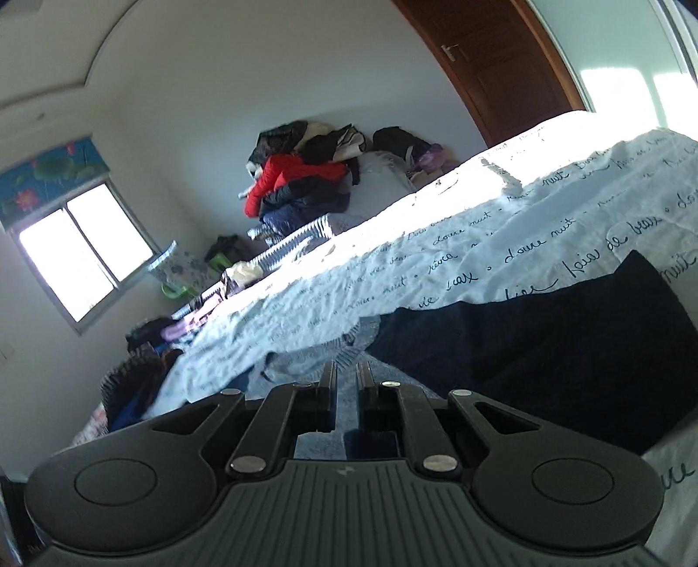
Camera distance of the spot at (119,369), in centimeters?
Around 70.3 centimeters.

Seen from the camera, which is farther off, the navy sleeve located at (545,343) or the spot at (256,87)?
Probably the spot at (256,87).

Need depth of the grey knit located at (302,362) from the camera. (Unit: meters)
I'd estimate 0.393 meters.

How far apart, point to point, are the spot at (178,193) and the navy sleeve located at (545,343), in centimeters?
Around 331.8 centimeters.

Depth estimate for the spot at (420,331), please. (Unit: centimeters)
Around 30.0 centimeters.

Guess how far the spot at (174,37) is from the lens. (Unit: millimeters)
Maybe 1948 millimeters.

